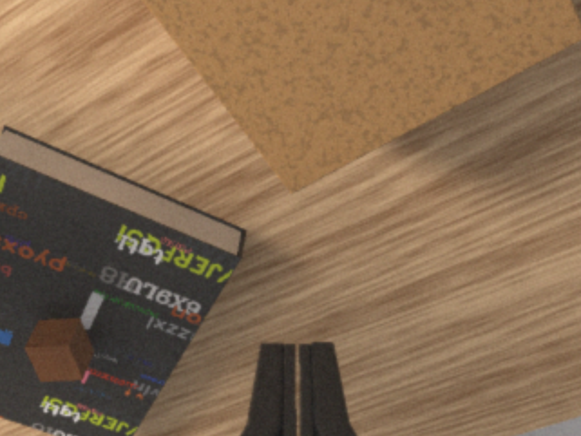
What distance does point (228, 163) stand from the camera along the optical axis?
33.9 cm

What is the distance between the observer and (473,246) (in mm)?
363

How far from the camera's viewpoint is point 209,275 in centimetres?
35.0

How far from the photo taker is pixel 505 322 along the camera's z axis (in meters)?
0.395

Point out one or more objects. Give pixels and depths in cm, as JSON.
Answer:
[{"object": "book", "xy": [85, 268], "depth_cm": 35.1}, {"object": "block", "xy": [60, 350], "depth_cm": 35.7}]

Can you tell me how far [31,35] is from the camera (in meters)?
0.304

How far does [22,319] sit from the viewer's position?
37.5 centimetres

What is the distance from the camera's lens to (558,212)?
34.8 centimetres

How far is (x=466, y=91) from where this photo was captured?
22.9cm
